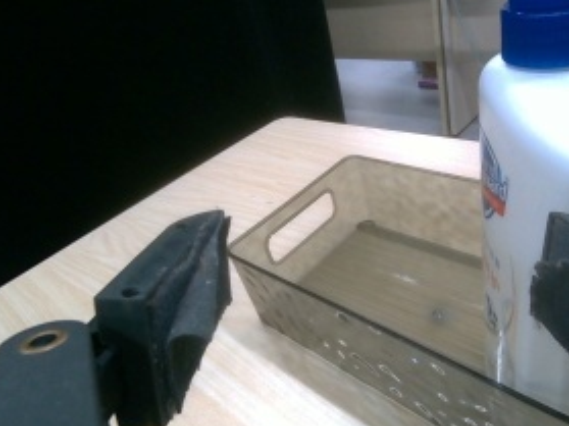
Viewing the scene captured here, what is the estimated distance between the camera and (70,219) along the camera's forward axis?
4.448 ft

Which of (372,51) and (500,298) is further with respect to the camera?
(372,51)

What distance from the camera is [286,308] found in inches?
12.40

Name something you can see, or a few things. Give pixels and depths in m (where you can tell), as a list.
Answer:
- bottle (563, 196): 0.121 m
- bin (370, 306)

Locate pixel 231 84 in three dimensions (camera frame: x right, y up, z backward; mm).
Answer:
(-177, 446, -1567)

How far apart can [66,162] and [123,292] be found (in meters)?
1.37

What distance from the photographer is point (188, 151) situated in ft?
5.07

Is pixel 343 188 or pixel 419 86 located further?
pixel 419 86

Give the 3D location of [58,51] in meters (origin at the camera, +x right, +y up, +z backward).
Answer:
(-0.578, 0.418, -1.220)

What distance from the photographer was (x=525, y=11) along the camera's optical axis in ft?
0.42

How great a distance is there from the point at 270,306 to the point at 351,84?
2.43 m

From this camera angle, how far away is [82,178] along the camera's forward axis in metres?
1.35

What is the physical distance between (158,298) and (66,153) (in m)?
1.37

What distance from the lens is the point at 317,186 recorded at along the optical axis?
38.6 centimetres

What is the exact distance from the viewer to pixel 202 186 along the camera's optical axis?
0.61 metres

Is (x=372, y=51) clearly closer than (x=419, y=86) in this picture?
Yes

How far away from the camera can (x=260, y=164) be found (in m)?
0.62

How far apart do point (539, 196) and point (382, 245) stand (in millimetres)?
279
